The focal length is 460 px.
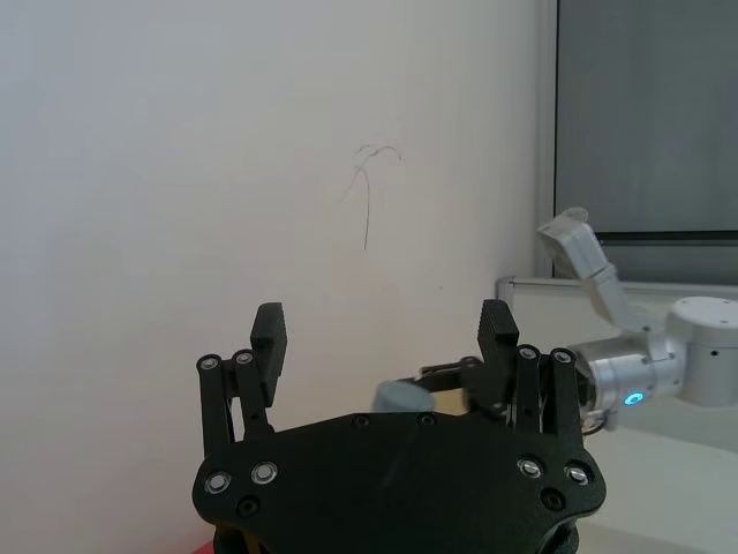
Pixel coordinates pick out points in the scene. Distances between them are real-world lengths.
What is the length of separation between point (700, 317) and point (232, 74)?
476 millimetres

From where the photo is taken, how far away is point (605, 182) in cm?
120.4

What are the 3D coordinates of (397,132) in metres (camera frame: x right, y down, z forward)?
(0.046, -0.229, 0.709)

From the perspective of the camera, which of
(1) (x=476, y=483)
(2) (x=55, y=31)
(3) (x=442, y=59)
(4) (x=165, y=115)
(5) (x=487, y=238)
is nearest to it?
(1) (x=476, y=483)

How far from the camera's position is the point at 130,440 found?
1.207ft

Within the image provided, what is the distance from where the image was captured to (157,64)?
1.263ft

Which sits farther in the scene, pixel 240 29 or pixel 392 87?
pixel 392 87

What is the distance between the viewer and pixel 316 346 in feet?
1.886

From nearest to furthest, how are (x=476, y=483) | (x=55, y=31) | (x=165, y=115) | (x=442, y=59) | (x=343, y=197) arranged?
1. (x=476, y=483)
2. (x=55, y=31)
3. (x=165, y=115)
4. (x=343, y=197)
5. (x=442, y=59)

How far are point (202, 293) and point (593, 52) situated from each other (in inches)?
48.85

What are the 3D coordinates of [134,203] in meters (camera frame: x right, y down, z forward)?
(-0.193, -0.062, 0.373)

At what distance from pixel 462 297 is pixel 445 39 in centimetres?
49.1

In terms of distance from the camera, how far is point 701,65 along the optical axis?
1.057m

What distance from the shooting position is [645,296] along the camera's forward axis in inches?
34.73

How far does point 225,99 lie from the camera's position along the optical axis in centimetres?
44.6

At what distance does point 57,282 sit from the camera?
32.6 cm

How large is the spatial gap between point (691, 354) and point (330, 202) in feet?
1.359

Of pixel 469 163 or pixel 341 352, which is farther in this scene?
pixel 469 163

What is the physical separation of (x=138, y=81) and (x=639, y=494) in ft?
3.112

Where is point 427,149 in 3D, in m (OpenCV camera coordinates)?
(0.103, -0.225, 0.789)

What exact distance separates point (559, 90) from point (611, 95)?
13.9cm

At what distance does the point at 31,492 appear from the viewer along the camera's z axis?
0.309 meters

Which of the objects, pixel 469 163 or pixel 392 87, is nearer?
pixel 392 87
